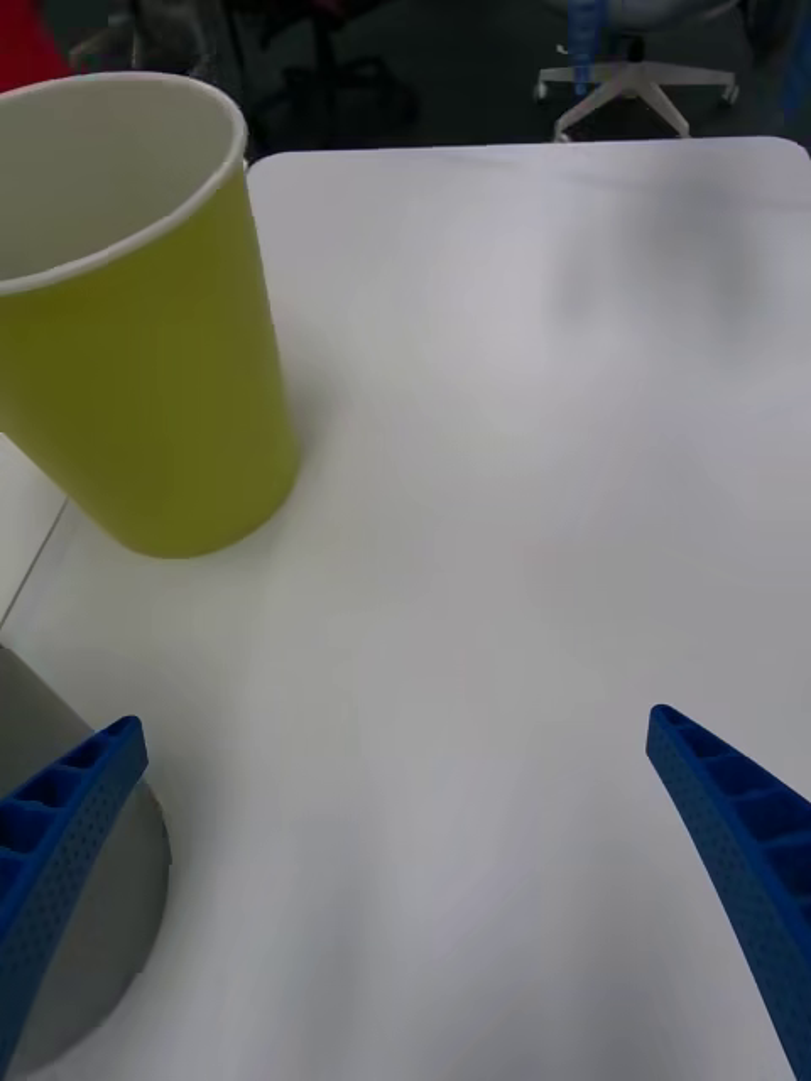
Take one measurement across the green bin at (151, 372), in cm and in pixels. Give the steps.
Physical span ≈ 28.8 cm
Opposite edges: (89, 75), (168, 558)
Apparent span = sqrt((168 - 89)^2 + (558 - 75)^2) = 489 px
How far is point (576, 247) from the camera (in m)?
0.613
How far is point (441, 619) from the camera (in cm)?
41.2
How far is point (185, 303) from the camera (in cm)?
30.9
